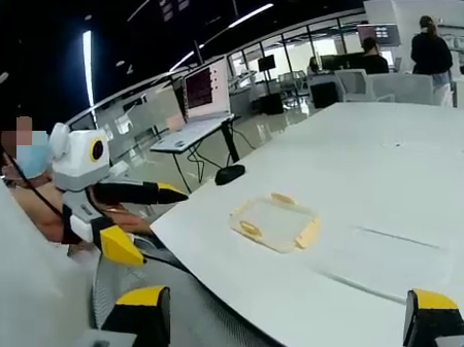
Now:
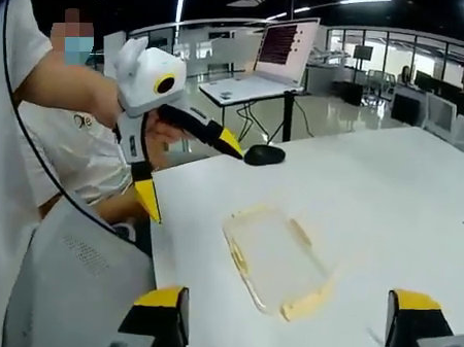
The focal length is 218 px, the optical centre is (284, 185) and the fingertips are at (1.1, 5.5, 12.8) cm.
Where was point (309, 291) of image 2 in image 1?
[306, 224]
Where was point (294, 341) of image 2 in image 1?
[314, 256]
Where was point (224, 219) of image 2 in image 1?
[226, 220]
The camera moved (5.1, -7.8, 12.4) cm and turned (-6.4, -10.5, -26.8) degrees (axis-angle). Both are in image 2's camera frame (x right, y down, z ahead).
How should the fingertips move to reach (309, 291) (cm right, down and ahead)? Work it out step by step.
Match in image 1: (306, 224)
Lens distortion: too large to triangulate
Depth by eye ≈ 26.1 cm
Right of the camera ≈ 3.3 cm
Down from the camera ≈ 14.0 cm
From the fingertips = (right, down, depth) - fingertips = (3.3, 14.0, 26.1) - (1.1, 5.5, 12.8) = (2.2, 8.5, 13.3) cm
Would closing now pinch that exact spot? no
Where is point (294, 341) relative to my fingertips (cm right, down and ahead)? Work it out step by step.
Match in image 1: (314, 256)
Lens distortion: too large to triangulate
Depth by eye ≈ 20.4 cm
Right of the camera ≈ 1.2 cm
Down from the camera ≈ 18.0 cm
From the fingertips = (right, down, depth) - fingertips = (1.2, 18.0, 20.4) - (1.1, 5.5, 12.8) = (0.1, 12.5, 7.6) cm
Would closing now pinch that exact spot? no
